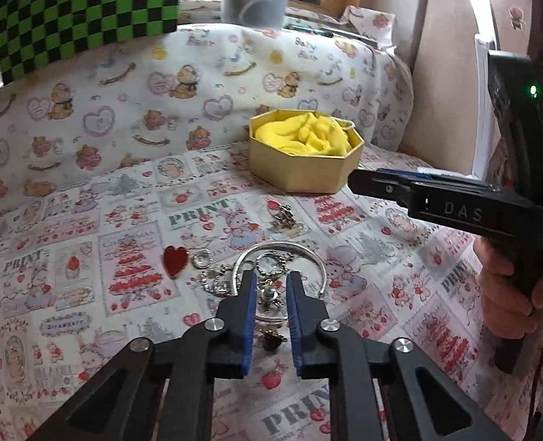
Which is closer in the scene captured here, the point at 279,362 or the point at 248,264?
the point at 279,362

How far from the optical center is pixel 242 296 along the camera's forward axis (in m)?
0.096

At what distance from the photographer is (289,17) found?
0.289m

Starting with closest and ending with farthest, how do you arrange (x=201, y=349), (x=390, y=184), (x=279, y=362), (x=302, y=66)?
(x=201, y=349), (x=279, y=362), (x=390, y=184), (x=302, y=66)

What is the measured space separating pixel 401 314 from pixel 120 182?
0.277 meters

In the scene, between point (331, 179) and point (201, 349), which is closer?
point (201, 349)

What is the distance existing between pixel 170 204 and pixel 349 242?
0.156m

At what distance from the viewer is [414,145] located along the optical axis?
390 mm

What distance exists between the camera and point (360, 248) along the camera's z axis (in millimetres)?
188

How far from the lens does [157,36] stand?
0.519 feet

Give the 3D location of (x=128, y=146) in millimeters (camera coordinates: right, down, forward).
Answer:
(-155, -80, 223)

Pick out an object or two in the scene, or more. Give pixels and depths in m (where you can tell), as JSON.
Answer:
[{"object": "printed cloth", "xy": [70, 307], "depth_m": 0.116}, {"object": "red heart charm", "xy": [175, 261], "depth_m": 0.162}, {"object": "silver bangle", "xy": [309, 253]}]

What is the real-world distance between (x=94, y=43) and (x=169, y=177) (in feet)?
0.507

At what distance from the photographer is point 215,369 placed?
0.063 metres

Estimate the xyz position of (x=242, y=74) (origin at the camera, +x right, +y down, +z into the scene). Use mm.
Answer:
(-32, -161, 234)

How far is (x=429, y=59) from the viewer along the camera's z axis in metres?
0.288

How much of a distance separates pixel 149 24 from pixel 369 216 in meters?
0.262

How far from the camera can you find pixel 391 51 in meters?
0.298
